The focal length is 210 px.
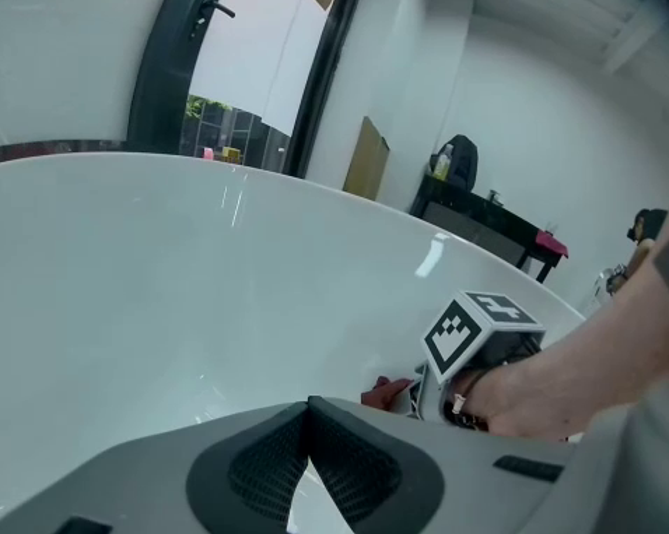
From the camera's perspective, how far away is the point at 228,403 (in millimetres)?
338

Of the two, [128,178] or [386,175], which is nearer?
[128,178]

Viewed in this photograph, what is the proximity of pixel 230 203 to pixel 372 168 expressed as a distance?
128.9cm

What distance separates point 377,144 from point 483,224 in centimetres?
82.9

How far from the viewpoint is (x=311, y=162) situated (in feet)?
4.111

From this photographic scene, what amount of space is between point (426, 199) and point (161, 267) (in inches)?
55.90

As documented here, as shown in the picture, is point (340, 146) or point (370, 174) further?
point (370, 174)

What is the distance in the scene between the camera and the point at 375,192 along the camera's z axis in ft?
5.490

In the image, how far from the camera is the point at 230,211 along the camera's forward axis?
0.379 m

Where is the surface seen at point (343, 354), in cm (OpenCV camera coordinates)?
(1.7, 14.0, 32.4)

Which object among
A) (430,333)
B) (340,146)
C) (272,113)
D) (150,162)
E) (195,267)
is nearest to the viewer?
(430,333)

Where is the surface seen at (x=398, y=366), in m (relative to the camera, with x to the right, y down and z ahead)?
(0.101, 0.149, 0.298)

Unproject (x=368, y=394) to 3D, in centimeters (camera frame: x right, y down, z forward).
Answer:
(4.8, 16.3, 24.3)

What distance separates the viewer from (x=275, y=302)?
1.183 feet

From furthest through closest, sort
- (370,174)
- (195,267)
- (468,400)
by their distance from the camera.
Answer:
(370,174) → (195,267) → (468,400)

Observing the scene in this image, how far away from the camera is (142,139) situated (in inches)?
19.29

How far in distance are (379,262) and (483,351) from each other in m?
0.197

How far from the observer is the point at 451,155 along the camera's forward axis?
4.208 ft

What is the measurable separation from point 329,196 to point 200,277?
0.909 feet

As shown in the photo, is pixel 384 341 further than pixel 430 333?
Yes

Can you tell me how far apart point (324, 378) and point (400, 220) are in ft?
0.922

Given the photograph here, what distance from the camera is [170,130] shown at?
1.844ft

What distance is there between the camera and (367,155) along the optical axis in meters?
1.286
